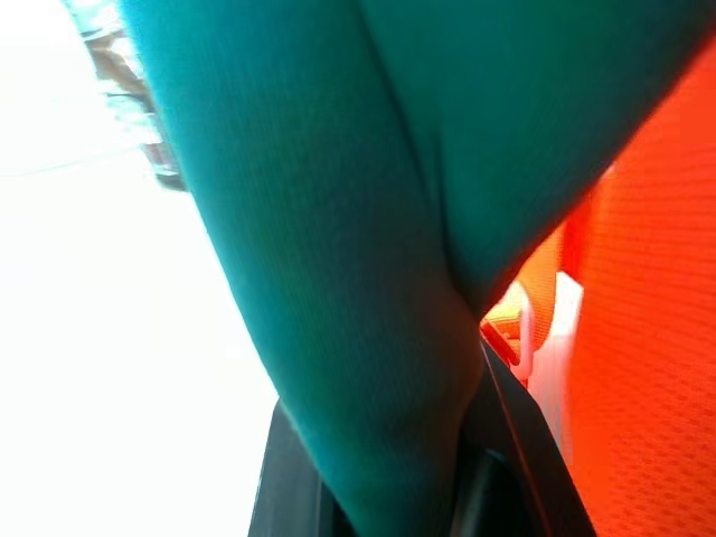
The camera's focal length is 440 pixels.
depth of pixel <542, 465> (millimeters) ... 61
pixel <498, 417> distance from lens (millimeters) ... 64
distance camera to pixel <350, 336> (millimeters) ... 53
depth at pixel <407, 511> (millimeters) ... 58
